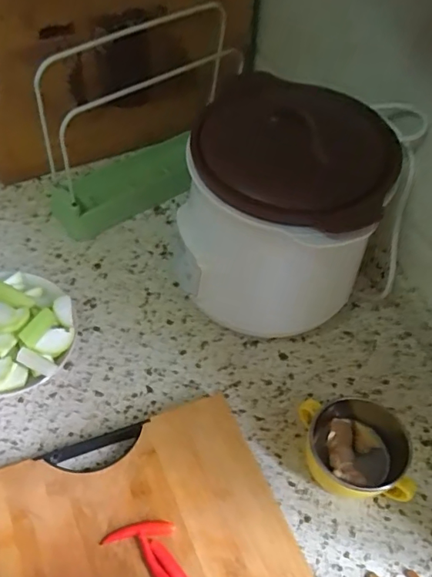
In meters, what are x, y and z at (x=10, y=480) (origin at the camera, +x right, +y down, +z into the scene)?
(-0.201, 0.189, 0.458)

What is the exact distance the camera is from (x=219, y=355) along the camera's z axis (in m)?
0.601

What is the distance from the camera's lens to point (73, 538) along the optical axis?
16.87 inches

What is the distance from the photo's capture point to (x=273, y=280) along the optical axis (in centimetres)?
54.1

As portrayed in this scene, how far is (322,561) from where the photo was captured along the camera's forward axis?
459 mm

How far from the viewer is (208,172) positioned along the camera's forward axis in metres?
0.490

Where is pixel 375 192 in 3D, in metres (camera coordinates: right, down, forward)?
(0.135, -0.075, 0.476)

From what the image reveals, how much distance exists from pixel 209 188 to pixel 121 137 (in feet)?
1.531

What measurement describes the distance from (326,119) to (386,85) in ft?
0.908

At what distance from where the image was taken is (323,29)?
748mm

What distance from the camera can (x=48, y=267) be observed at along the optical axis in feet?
2.188

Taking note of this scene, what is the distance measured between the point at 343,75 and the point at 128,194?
13.32 inches

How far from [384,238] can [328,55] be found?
0.278m

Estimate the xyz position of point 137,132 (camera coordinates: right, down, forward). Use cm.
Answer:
(-13.7, -24.8, 90.8)

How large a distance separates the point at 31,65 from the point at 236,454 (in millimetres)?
540

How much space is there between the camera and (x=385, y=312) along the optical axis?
0.659 metres

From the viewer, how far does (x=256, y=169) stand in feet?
1.624
